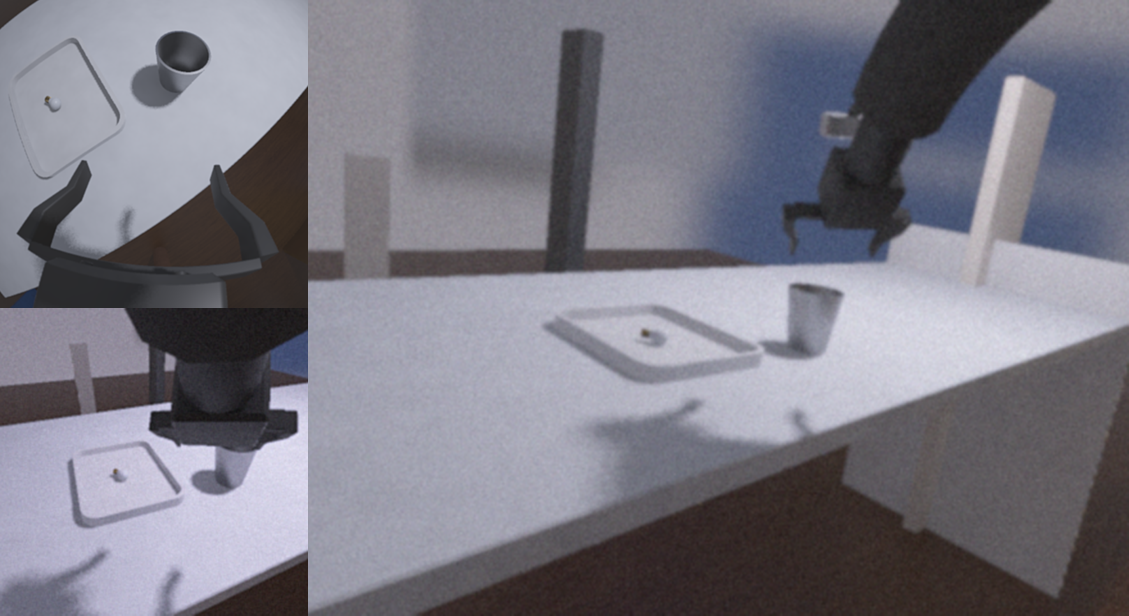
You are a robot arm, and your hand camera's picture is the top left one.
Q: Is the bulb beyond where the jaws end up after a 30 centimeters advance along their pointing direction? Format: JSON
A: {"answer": false}
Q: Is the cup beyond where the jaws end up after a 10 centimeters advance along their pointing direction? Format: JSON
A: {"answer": true}
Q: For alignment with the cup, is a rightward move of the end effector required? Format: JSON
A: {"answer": true}
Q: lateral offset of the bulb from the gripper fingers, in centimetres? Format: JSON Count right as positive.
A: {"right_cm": -18.1}
